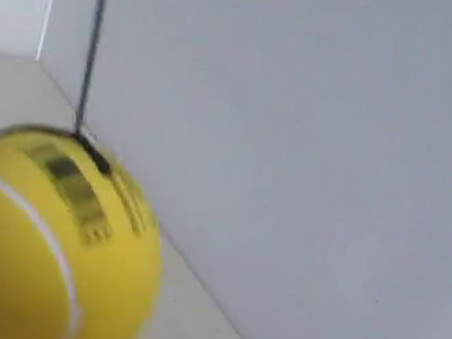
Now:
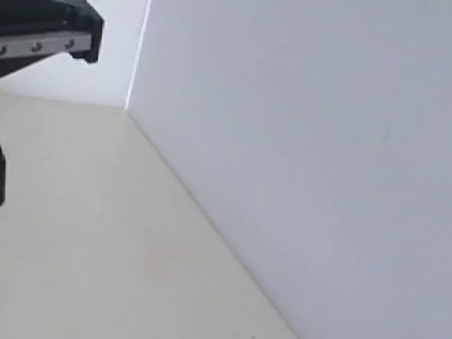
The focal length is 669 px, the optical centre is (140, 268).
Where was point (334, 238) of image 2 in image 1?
[248, 209]
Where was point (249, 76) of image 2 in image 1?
[168, 44]
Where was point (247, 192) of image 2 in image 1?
[164, 158]
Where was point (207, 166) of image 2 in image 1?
[124, 128]
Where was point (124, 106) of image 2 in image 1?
[35, 57]
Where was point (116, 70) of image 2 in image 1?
[27, 19]
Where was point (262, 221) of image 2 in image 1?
[179, 187]
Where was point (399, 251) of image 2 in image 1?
[308, 225]
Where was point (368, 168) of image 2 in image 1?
[281, 146]
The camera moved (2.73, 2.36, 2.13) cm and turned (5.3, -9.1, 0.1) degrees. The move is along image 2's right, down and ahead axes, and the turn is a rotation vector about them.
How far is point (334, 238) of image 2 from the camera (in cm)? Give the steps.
Match in image 1: (248, 209)
Lens distortion: small
Without the rotation = (248, 209) rotated by (-5.3, 9.1, -0.1) degrees = (360, 270)
Parallax in y = 270 − 238 = 32 px
Pixels from centre = 270 − 268 = 2 px
Depth = (focal length × move down − pixels from centre × move ahead) / parallax = (669 × 2.36 − 2 × 2.13) / 32 = (1578.84 − 4.26) / 32 = 1574.58 / 32 = 49.2 cm
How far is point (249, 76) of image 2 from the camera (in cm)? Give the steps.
Match in image 1: (168, 44)
Lens distortion: small
Without the rotation = (168, 44) rotated by (-5.3, 9.1, -0.1) degrees = (274, 107)
Parallax in y = 107 − 76 = 31 px
Pixels from centre = 107 − 268 = -161 px
Depth = (focal length × move down − pixels from centre × move ahead) / parallax = (669 × 2.36 − (-161) × 2.13) / 31 = (1578.84 − (-342.93)) / 31 = 1921.77 / 31 = 62.0 cm
